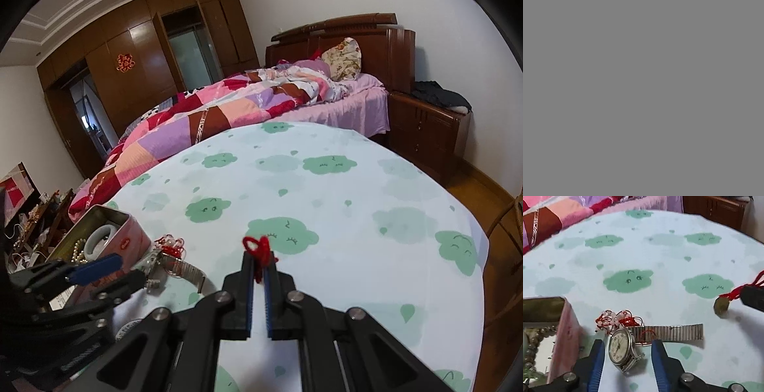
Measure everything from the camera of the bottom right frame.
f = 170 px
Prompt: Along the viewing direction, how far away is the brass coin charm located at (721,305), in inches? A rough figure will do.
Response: 7 in.

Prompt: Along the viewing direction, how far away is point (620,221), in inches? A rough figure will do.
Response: 14 in.

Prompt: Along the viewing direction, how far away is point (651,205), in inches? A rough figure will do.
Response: 41 in.

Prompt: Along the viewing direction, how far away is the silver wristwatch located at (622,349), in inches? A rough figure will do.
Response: 6 in.

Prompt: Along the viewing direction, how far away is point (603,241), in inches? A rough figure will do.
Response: 12 in.

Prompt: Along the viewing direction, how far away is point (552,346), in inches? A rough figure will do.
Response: 6 in.

